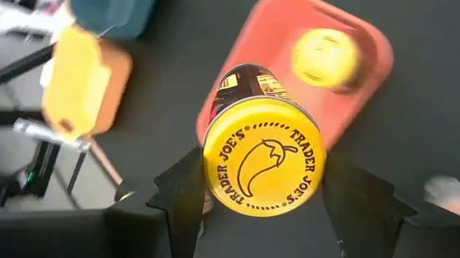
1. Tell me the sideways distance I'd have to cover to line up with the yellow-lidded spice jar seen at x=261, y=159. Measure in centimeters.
0.4 left
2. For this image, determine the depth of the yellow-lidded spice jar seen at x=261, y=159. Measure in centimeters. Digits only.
9.7
